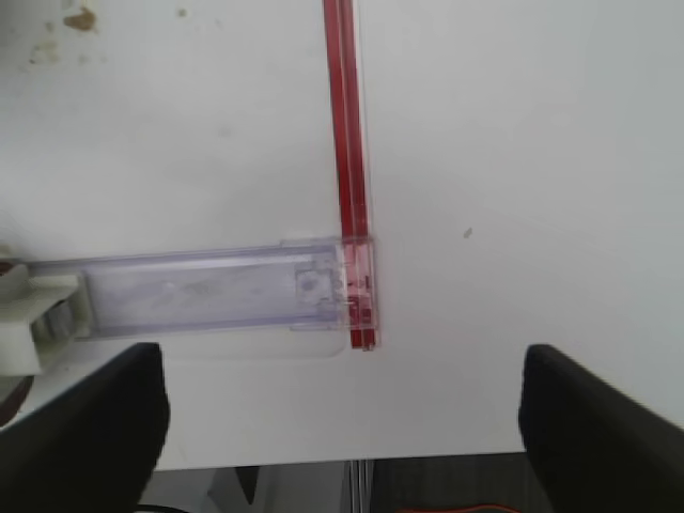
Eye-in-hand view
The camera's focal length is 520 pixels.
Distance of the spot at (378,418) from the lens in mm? 231 mm.
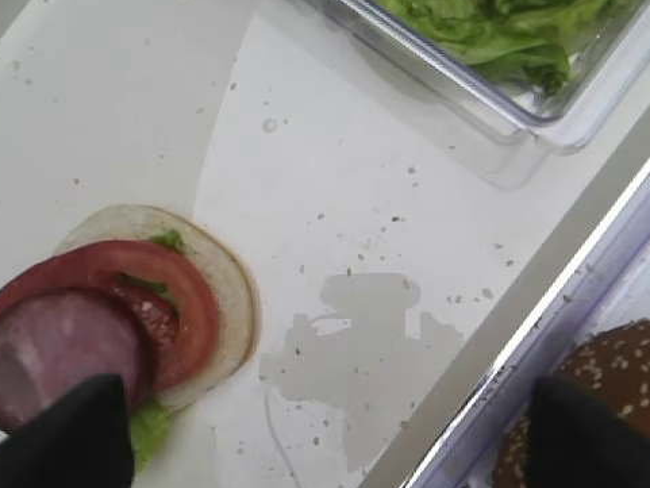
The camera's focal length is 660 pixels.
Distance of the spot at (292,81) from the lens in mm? 272 mm.
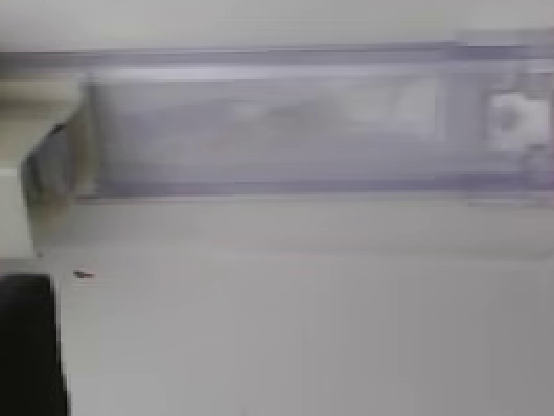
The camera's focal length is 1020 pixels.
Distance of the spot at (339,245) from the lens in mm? 231 mm.
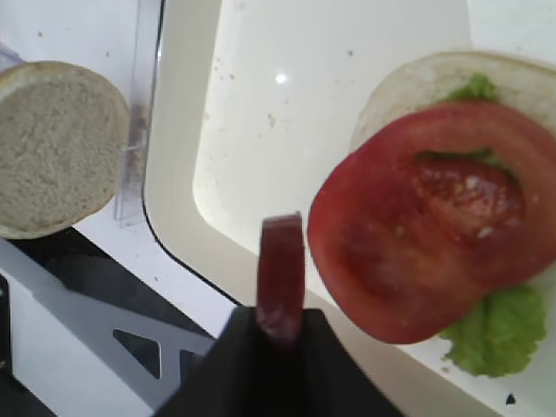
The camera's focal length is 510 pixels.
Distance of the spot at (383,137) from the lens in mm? 159 mm.
